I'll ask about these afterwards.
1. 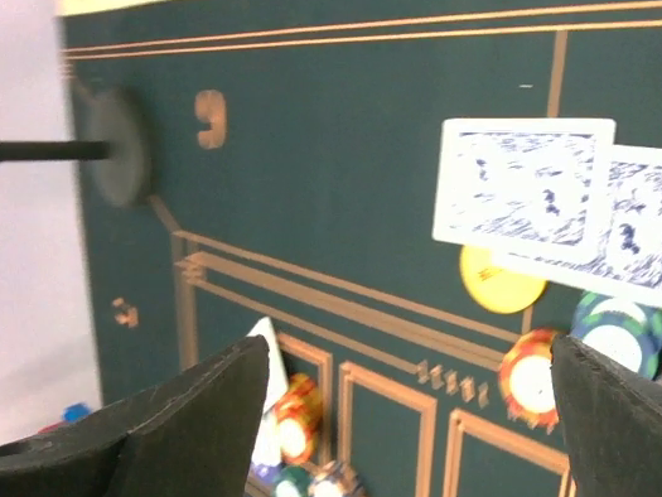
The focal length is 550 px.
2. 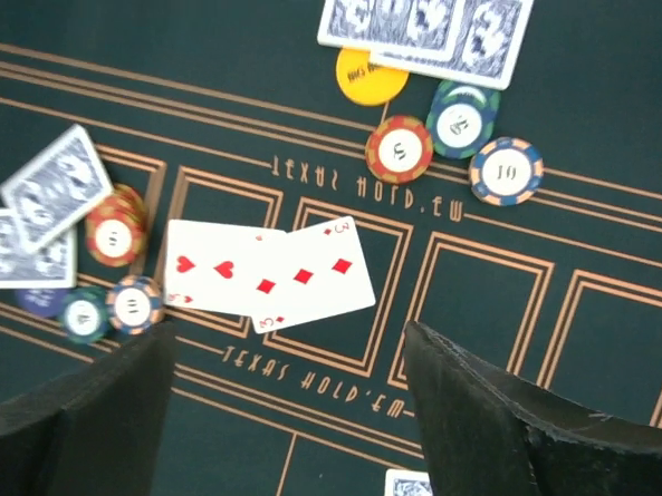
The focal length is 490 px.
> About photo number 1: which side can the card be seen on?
right
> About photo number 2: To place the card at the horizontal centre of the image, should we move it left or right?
right
